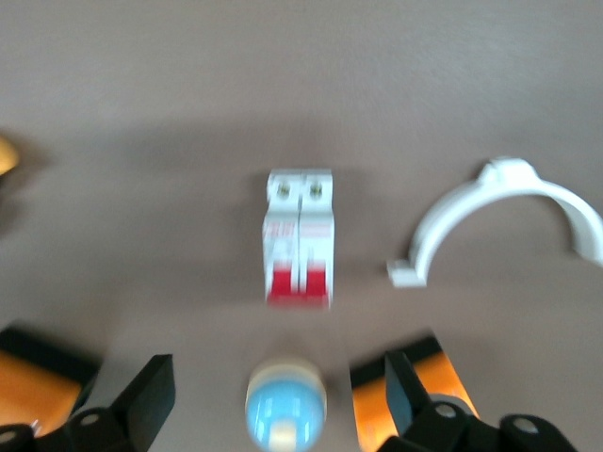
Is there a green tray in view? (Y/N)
N
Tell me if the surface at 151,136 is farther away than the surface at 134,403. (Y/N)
Y
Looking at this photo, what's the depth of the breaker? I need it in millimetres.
around 184 mm
